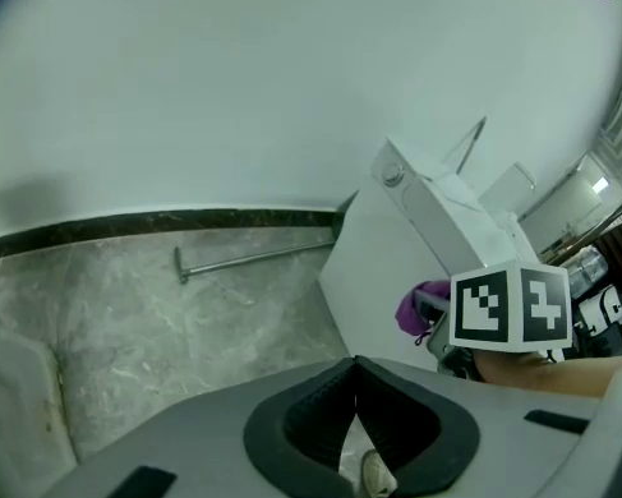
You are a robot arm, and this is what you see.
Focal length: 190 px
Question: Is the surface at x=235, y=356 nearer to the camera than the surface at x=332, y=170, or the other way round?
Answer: surface at x=235, y=356

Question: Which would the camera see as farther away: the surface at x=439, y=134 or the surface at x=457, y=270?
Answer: surface at x=439, y=134

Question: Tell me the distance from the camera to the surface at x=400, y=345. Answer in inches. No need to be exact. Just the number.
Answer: 15

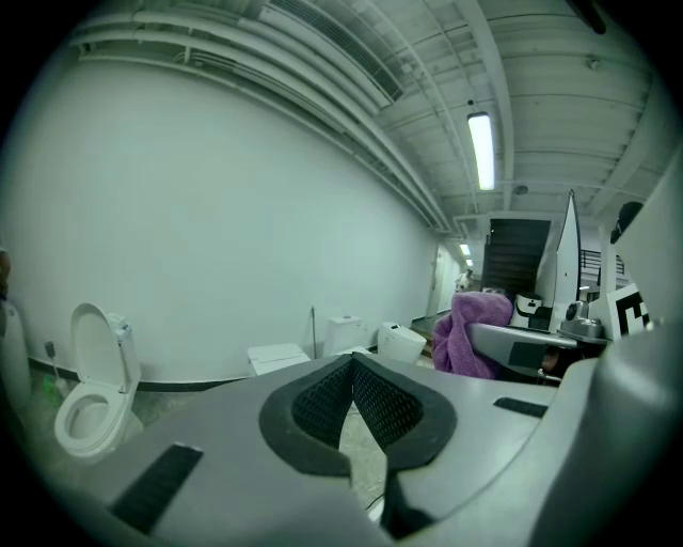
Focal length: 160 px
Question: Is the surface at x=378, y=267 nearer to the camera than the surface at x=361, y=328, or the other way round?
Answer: surface at x=361, y=328

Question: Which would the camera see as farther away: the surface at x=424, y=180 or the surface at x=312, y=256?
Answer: surface at x=424, y=180

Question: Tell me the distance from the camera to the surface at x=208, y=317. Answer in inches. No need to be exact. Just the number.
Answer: 39

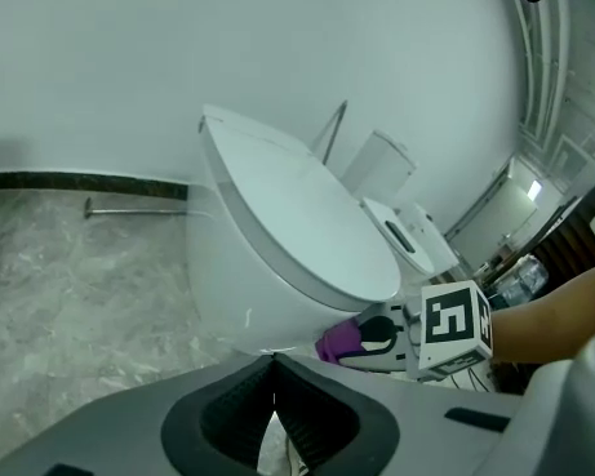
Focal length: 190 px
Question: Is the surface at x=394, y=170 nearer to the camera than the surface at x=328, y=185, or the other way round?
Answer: surface at x=328, y=185

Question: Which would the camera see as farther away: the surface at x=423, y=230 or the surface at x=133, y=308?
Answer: surface at x=423, y=230

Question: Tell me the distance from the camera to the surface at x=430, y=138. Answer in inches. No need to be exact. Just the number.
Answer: 56

